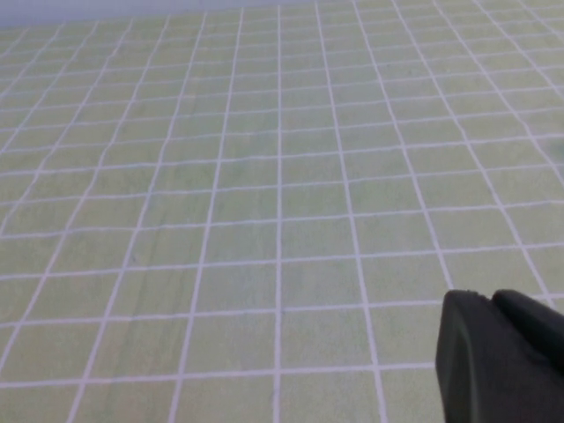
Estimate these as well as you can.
What's the camera's distance to the spot at pixel column 358, row 141 (cm)? A rough figure will do. Leave out the unit. Answer: 44
What's the camera's distance to the spot at pixel column 195, row 226 (cm)? A rough figure will do. Leave out the unit. Answer: 37
What's the camera's distance to the spot at pixel column 271, row 111 (cm)? A rough figure will do. Leave out the unit. Answer: 50
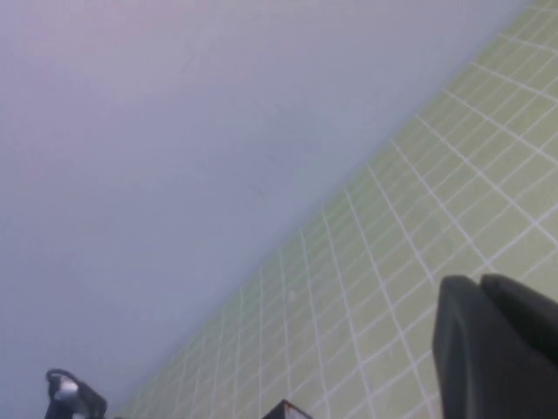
What's the camera's distance to the spot at pixel column 138, row 186 (cm)? A rough figure will do. Leave out the unit. Answer: 77
What's the camera's distance to the spot at pixel column 232, row 152 (cm)? A rough figure will do. Leave out the unit. Answer: 76
What's the camera's distance to the spot at pixel column 139, row 327 (cm)? A rough figure will do. Leave out the unit. Answer: 90
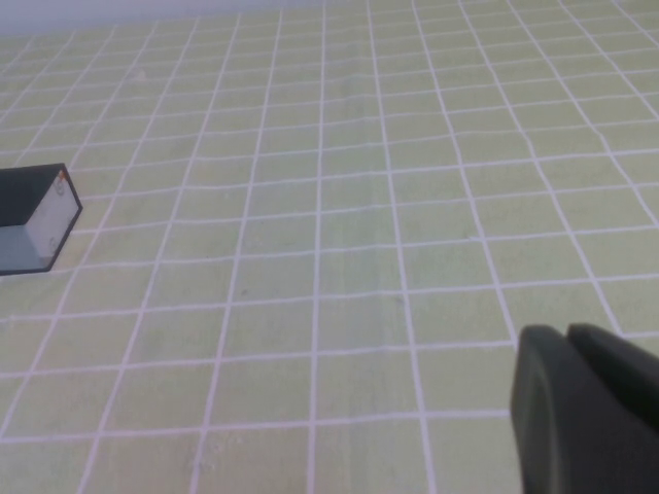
What's the camera's distance to the spot at pixel column 119, row 358 (cm)? A rough figure will do. Leave out the unit. Answer: 32
What's the camera's distance to the spot at pixel column 593, row 288 (cm)? A rough figure will do. Leave out the unit. Answer: 33
What's the camera's distance to the spot at pixel column 389, row 40 (cm)? A rough figure will do. Leave out the unit. Answer: 62
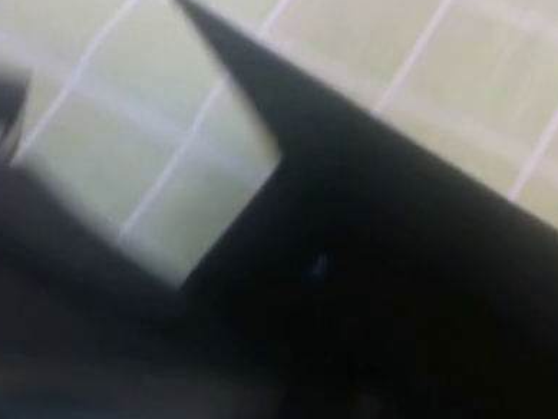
What's the camera's distance to the spot at pixel column 277, row 111 (cm)? A rough figure will do. Leave out the unit. Answer: 28
What's the camera's distance to the spot at pixel column 237, row 56 (cm)? A rough figure will do. Leave out the unit. Answer: 30
What's the camera's distance to the spot at pixel column 545, row 114 (cm)? A rough figure will do. Leave out the unit. Answer: 25
